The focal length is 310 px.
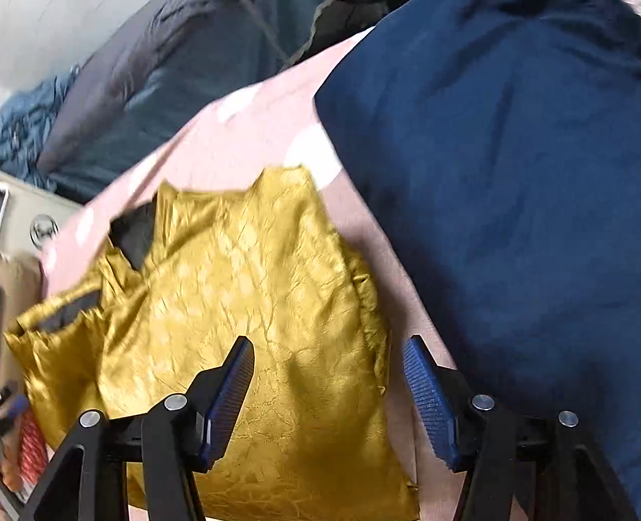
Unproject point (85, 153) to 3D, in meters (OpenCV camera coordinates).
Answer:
(-0.987, -0.445, 0.959)

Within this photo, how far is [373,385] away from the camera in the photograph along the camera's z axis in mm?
131

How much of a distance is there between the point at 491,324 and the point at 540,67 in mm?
132

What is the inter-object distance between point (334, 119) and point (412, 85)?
5.9 cm

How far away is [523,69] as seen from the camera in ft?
0.36

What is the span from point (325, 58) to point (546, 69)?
243mm

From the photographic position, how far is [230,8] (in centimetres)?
50.6

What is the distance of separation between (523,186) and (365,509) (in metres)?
0.17

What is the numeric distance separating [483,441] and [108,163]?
1.47 meters

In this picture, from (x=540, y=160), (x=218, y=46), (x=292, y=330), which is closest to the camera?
(x=540, y=160)

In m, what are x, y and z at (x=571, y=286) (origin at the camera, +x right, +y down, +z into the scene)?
(0.100, 0.011, 0.093)

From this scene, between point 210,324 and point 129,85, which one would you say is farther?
point 129,85

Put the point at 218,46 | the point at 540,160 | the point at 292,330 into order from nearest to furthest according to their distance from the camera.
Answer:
the point at 540,160 → the point at 292,330 → the point at 218,46

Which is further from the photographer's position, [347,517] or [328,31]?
[328,31]

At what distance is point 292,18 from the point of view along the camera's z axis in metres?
0.61

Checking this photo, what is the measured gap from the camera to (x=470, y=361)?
0.12 metres

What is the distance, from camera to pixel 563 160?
99 mm

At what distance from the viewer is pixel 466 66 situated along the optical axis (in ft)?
0.40

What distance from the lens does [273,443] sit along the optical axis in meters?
0.13

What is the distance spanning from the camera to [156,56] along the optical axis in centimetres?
59.6

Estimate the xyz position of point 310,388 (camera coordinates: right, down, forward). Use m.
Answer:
(-0.005, 0.060, 0.137)

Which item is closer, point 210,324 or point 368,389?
point 368,389

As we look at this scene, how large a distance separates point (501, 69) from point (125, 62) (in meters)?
0.96
